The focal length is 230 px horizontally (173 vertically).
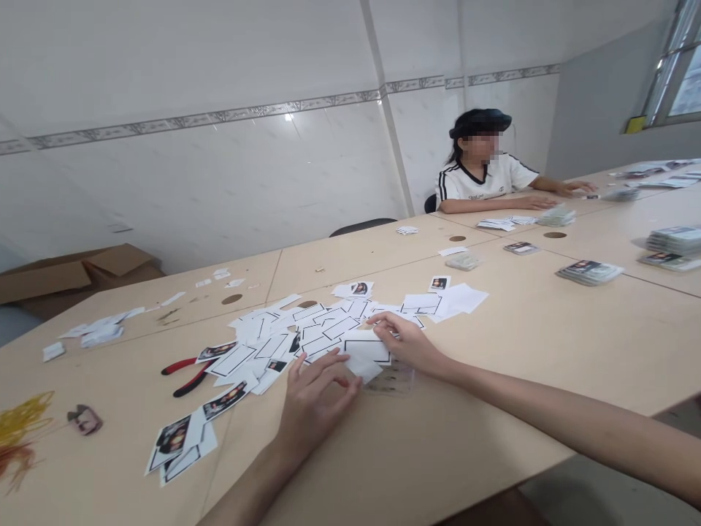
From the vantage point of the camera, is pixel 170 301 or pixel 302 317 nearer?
pixel 302 317

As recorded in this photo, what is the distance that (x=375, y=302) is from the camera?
19.29 inches

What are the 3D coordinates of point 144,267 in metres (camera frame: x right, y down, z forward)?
(-1.665, 0.046, 2.226)

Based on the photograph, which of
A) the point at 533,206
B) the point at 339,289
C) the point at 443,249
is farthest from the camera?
the point at 533,206

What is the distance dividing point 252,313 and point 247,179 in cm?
167.9

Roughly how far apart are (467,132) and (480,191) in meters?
0.336

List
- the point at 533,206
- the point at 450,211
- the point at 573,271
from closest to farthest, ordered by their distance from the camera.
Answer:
the point at 573,271 → the point at 533,206 → the point at 450,211

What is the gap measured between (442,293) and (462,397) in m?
0.249

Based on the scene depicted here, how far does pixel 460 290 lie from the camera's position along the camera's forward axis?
450 millimetres

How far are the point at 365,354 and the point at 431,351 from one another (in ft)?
0.301

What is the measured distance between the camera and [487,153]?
0.927 metres

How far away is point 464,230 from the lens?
0.754 m

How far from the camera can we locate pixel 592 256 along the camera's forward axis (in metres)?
0.435

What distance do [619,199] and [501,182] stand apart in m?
0.494

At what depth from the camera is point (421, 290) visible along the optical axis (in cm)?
48.7

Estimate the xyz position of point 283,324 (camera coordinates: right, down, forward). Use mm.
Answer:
(-133, 169, 506)

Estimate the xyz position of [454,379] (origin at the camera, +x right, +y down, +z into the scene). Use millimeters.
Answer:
(115, 170, 238)

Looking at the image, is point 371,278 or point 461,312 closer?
point 461,312

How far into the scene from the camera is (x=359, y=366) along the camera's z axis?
0.301 metres

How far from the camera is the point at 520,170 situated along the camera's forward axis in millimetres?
1016

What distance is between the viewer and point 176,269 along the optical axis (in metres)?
2.293

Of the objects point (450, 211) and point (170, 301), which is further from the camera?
point (450, 211)

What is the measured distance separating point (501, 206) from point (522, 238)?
13.61 inches
